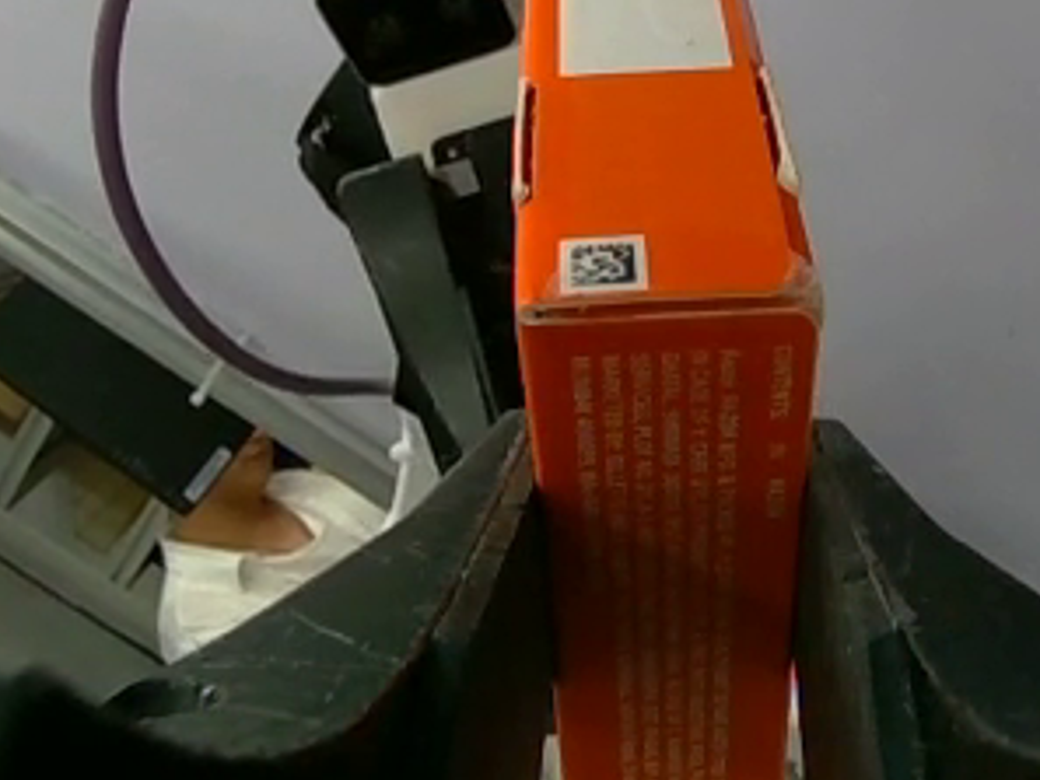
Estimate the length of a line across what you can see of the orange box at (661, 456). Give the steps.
Physical span ≈ 2.1 cm
Edges: (537, 456), (807, 456)
Span in the image = 807 - 537 = 270 px
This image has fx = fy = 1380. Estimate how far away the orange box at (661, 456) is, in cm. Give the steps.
Depth = focal length · physical span / span in the image = 1380 · 2.1 / 270 = 10.7 cm
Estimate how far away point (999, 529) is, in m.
0.875
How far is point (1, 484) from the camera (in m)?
3.779
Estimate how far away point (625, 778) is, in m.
0.135
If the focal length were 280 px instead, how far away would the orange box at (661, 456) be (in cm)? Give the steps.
Depth = focal length · physical span / span in the image = 280 · 2.1 / 270 = 2.2 cm
